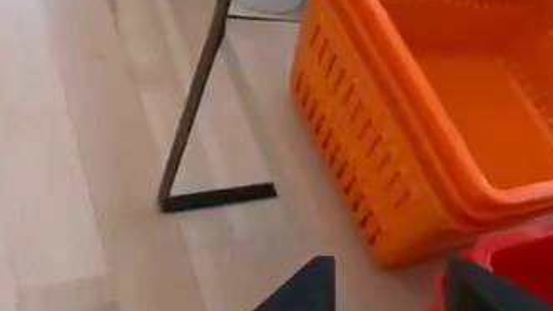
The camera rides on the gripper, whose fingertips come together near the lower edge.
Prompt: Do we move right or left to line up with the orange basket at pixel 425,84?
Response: Right

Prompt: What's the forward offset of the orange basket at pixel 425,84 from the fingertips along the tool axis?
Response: 2.5 inches

